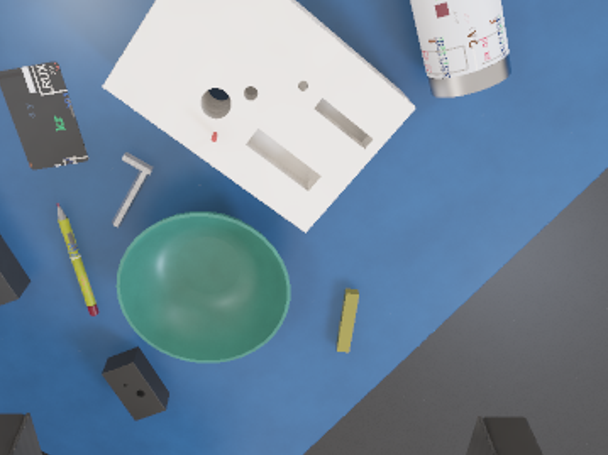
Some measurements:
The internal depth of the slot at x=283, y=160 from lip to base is 1.9 cm.
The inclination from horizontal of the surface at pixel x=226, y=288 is 5°.
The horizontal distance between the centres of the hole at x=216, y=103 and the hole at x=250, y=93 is 2.7 cm.
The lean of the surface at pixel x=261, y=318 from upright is 28°.
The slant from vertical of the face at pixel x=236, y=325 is 36°.
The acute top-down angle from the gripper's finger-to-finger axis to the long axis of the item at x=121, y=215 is 59°.
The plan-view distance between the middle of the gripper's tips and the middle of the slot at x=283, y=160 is 5.1 cm.
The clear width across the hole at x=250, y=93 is 1.1 cm.
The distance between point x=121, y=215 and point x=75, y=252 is 6.1 cm.
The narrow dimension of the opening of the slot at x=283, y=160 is 1.6 cm.
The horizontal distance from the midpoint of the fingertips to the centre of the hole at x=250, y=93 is 1.0 cm.
